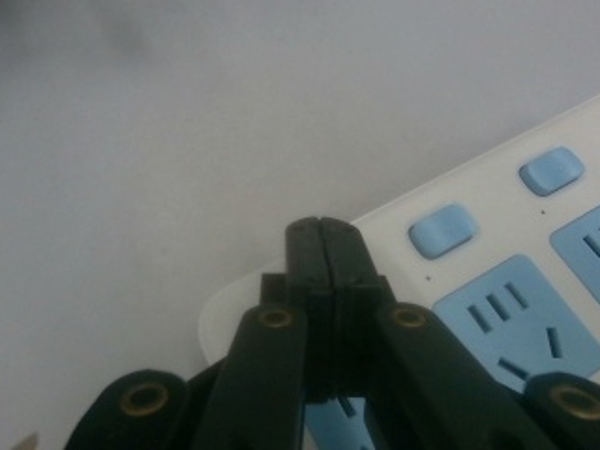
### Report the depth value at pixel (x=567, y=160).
Pixel (x=567, y=160) sits about 127 mm away.

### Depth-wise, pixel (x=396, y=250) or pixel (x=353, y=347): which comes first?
The nearer one is pixel (x=353, y=347).

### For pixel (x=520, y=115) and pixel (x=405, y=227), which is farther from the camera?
Pixel (x=520, y=115) is the more distant one.

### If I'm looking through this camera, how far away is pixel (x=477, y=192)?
Somewhere near 123 mm.

